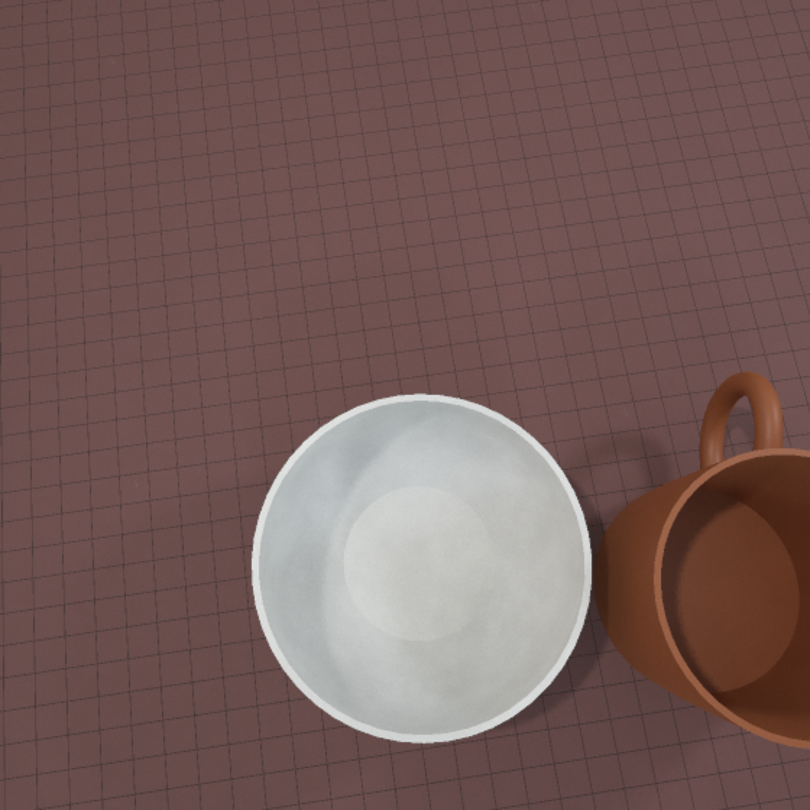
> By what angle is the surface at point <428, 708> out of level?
74 deg
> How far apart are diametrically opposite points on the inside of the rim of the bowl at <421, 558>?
12.1 centimetres
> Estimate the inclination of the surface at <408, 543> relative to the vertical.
90 deg
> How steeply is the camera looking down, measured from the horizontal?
76 deg
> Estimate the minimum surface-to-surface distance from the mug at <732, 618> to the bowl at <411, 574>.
1.7 centimetres
